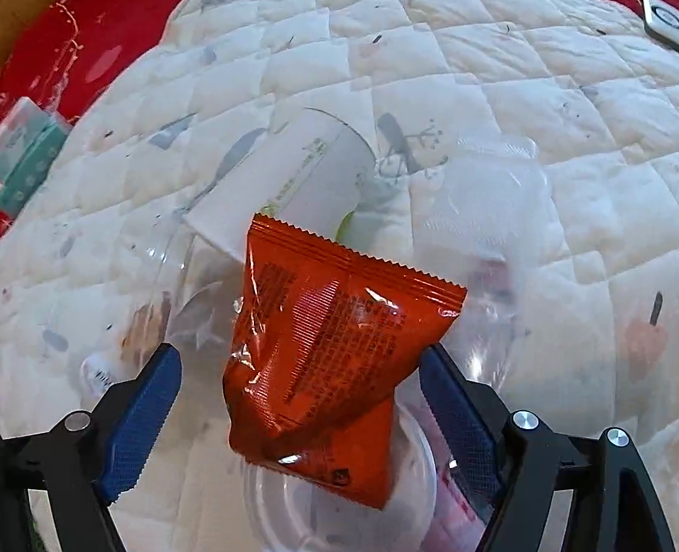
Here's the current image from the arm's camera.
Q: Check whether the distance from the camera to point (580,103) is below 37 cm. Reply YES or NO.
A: YES.
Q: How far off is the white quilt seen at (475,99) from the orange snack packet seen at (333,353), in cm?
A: Around 19.0 cm.
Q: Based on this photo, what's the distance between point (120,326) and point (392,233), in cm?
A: Around 19.5 cm.
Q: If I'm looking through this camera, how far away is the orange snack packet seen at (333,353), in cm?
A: Around 11.5 cm.
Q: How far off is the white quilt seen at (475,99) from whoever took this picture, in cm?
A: Around 20.7 cm.
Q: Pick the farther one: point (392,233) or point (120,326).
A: Point (120,326).
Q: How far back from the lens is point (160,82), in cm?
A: Around 32.7 cm.
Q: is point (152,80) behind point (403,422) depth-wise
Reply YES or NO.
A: YES.
